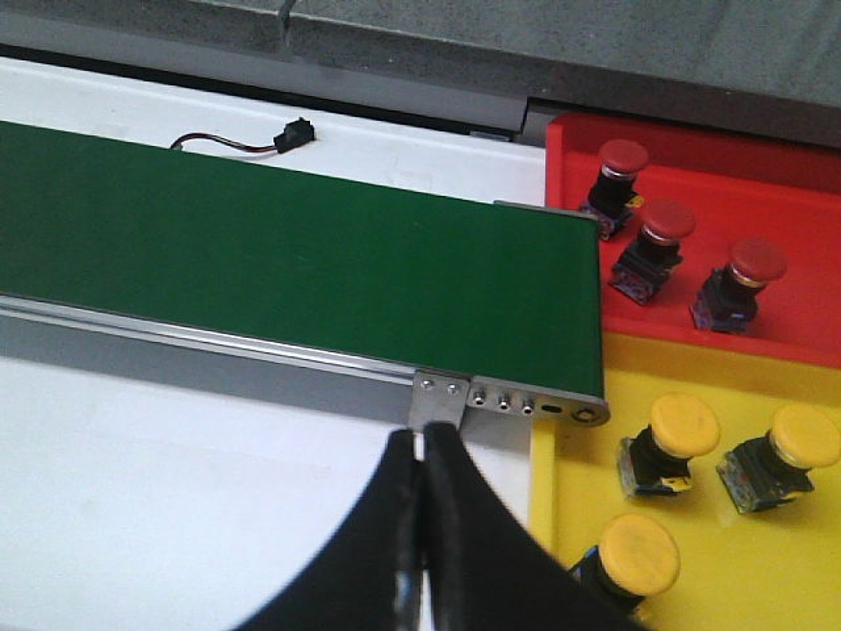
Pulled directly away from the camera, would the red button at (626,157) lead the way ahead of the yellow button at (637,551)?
yes
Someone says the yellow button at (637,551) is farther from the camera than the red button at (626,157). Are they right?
no
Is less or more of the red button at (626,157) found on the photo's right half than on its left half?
more
